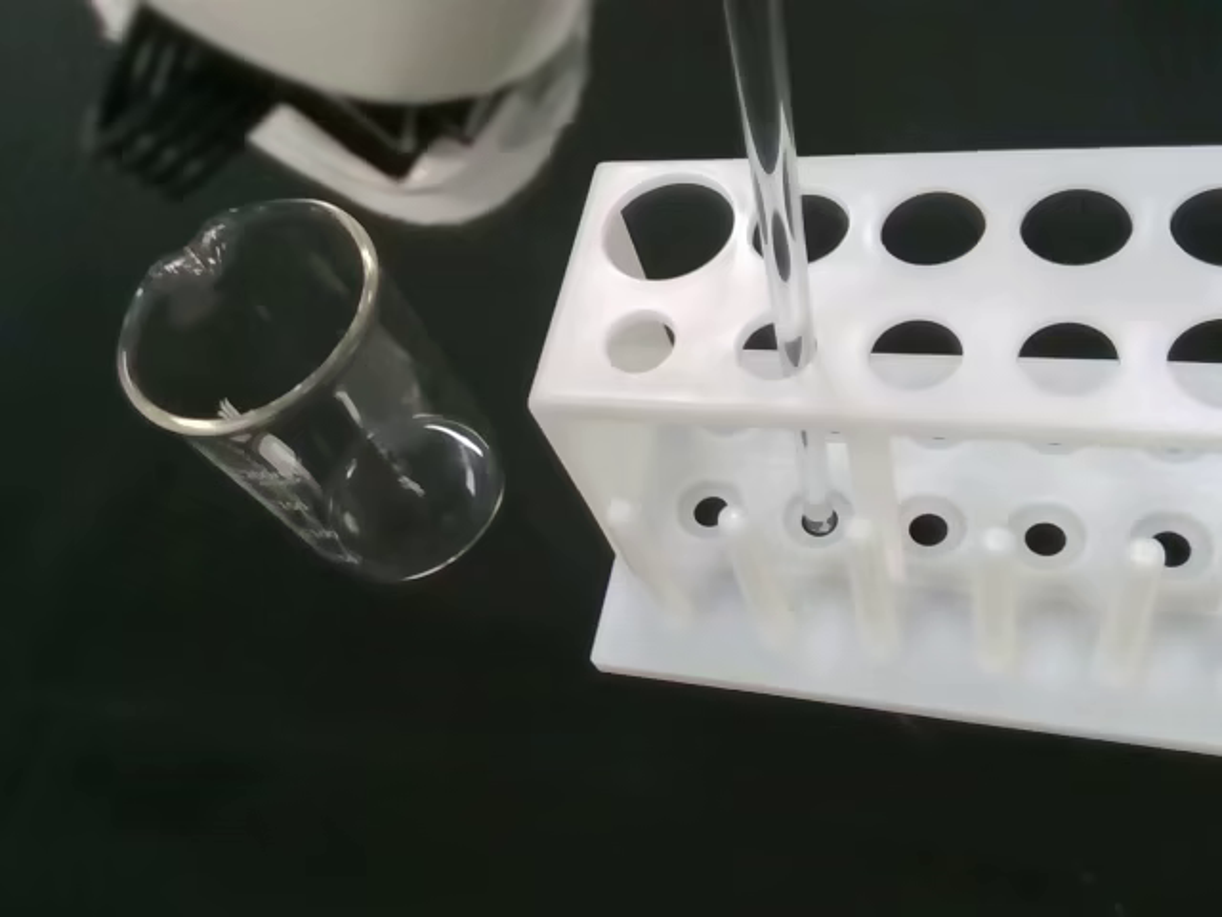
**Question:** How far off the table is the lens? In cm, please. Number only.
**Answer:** 28.9

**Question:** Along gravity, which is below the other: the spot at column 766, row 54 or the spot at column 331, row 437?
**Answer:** spot at column 331, row 437

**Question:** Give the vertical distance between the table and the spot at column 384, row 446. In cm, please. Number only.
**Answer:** 5.5

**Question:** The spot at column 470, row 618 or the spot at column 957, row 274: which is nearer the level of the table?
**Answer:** spot at column 470, row 618

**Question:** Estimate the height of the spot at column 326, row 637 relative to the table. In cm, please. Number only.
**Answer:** 0.0

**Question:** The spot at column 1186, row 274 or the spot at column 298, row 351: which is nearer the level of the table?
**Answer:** spot at column 298, row 351

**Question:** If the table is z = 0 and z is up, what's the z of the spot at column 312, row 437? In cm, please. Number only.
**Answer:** 7.8

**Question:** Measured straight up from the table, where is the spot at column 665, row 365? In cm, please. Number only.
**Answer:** 8.8

